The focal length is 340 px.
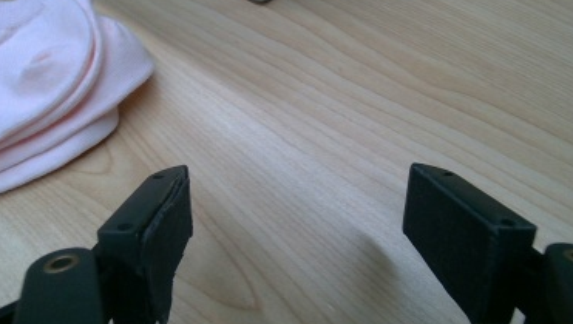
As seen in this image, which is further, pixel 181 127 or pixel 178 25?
pixel 178 25

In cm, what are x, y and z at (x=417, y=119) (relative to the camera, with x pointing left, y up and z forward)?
(-5.6, 1.8, 14.6)

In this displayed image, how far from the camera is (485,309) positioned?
0.069 m

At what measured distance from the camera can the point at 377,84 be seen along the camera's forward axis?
15.6 cm

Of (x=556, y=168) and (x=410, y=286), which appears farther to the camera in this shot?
(x=556, y=168)

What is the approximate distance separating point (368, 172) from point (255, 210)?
4.6 cm

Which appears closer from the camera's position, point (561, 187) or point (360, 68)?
point (561, 187)

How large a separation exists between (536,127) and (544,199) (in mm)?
35

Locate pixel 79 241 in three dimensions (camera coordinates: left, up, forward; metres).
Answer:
(0.072, -0.028, 0.113)

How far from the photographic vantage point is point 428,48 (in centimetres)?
16.9

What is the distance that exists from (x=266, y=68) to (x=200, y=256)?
9.1cm

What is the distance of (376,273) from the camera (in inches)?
4.45

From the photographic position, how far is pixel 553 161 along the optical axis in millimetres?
139

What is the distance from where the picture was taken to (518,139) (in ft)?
0.469

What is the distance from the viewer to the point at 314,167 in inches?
5.21

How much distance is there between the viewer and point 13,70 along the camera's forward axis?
0.420ft

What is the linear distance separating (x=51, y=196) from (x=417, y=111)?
0.151 meters
